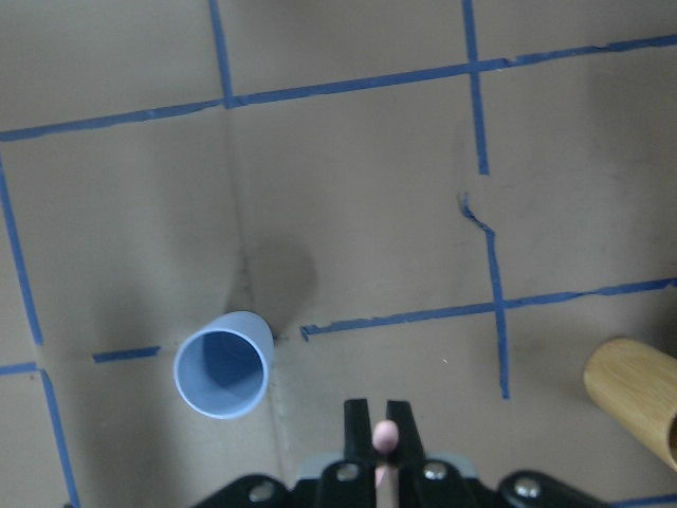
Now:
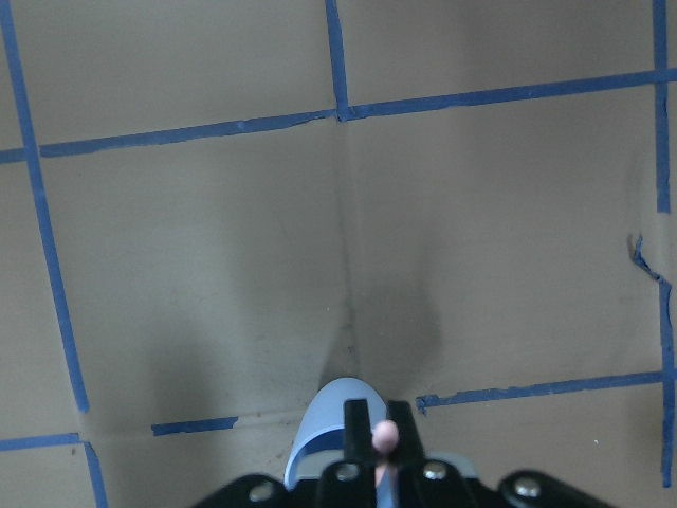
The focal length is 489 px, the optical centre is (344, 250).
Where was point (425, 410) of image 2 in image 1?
[308, 337]
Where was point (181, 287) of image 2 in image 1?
[111, 242]
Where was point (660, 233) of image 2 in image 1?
[483, 190]
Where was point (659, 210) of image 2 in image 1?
[480, 172]
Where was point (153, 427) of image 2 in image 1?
[95, 355]
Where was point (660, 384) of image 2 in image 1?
[493, 313]
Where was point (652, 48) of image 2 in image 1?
[467, 45]
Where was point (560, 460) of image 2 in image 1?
[417, 376]
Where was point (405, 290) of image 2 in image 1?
[286, 241]
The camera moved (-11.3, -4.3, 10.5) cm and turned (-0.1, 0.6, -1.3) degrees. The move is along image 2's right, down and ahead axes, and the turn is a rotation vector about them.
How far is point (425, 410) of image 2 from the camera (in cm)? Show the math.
Match in image 1: (308, 337)
Lens distortion: small
With the camera's turn undone = (308, 337) rotated by (0.1, -0.6, 1.3) degrees = (301, 335)
Shift in x = 301 - 425 = -124 px
Pixels from centre = 301 - 344 = -43 px
Depth = (focal length * move right - pixels from centre * move ahead) / shift = (489 * (-11.3) - (-43) * 10.5) / (-124) = (-5525.7 - (-451.5)) / (-124) = -5074.2 / (-124) = 40.9 cm
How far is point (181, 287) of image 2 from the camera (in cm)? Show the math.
Match in image 1: (111, 242)
Lens distortion: small
With the camera's turn undone = (111, 242) rotated by (0.1, -0.6, 1.3) degrees = (105, 236)
Shift in x = 105 - 181 = -76 px
Pixels from centre = 105 - 344 = -239 px
Depth = (focal length * move right - pixels from centre * move ahead) / shift = (489 * (-11.3) - (-239) * 10.5) / (-76) = (-5525.7 - (-2509.5)) / (-76) = -3016.2 / (-76) = 39.7 cm
